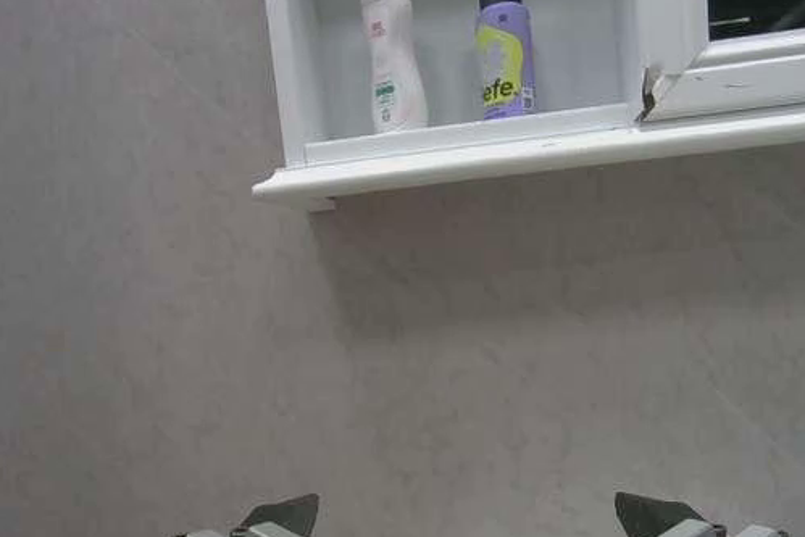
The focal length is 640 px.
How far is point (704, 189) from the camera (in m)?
0.56
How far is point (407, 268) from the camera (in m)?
0.60
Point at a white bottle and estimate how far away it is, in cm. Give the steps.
Location: (397, 92)
Edge pixels: (371, 49), (414, 44)
Apparent span = √((414 − 371)² + (49 − 44)²) = 43 px
Actual span ≈ 3.5 cm
Depth = focal length × actual span ÷ apparent span = 640 × 3.5 ÷ 43 = 52.1 cm
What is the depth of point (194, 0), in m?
0.59
